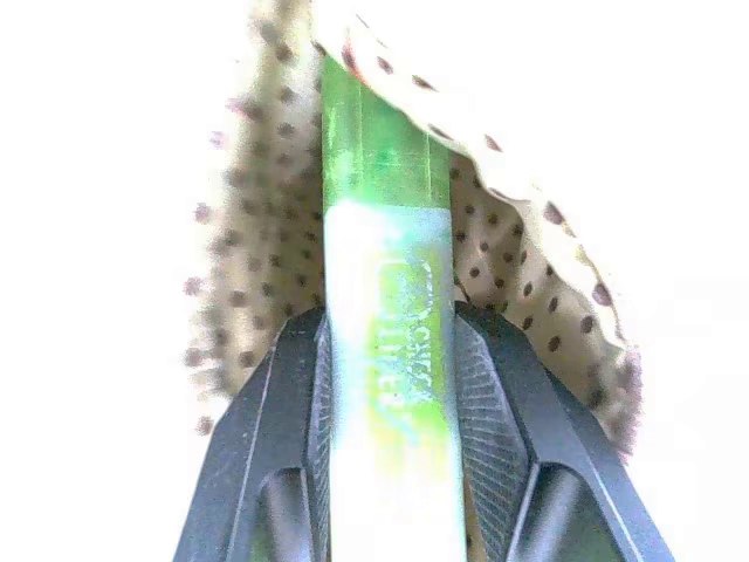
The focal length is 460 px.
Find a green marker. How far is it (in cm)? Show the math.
Location: (396, 468)
Opposite edges: (328, 312), (453, 308)
Apparent span = √((453 − 328)² + (312 − 308)²) = 125 px
Real span ≈ 2.3 cm
Distance = focal length × real span / apparent span = 460 × 2.3 / 125 = 8.5 cm
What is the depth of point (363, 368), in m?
0.083
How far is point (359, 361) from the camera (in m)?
0.083
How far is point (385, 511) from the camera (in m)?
0.082
